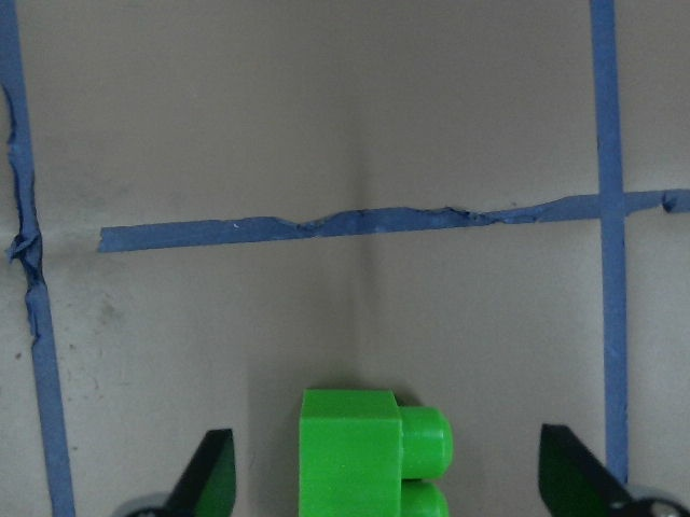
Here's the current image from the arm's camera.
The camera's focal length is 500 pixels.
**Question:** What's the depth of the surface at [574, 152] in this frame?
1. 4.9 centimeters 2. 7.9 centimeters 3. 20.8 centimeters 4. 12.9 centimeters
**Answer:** 3

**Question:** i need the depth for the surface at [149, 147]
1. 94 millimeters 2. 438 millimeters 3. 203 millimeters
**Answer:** 3

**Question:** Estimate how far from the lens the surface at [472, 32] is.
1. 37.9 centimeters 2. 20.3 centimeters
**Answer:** 2

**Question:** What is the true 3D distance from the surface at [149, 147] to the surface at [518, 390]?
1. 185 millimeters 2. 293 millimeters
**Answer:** 1

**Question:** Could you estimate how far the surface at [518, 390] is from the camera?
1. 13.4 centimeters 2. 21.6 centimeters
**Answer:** 2

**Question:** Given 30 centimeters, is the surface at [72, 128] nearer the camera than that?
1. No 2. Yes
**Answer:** 2

